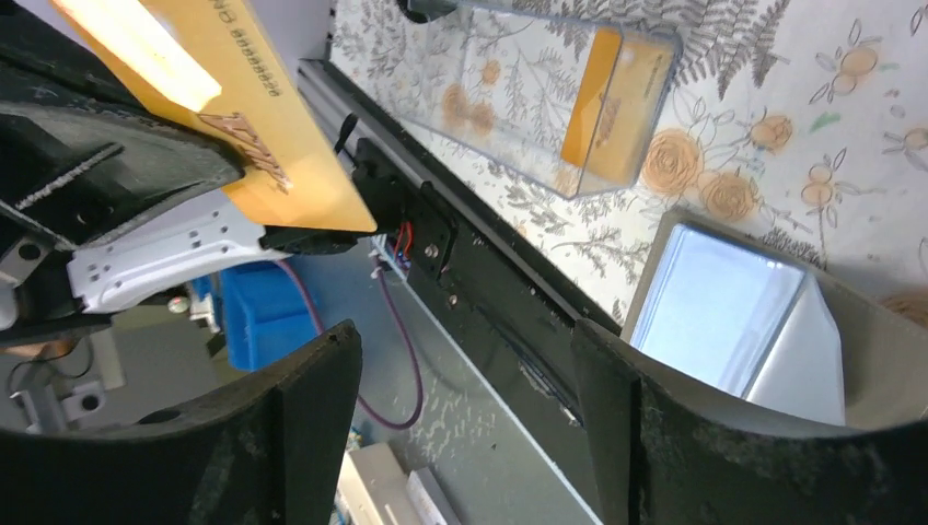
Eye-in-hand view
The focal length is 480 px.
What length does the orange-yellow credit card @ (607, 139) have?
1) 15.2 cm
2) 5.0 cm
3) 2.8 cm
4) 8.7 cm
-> 4
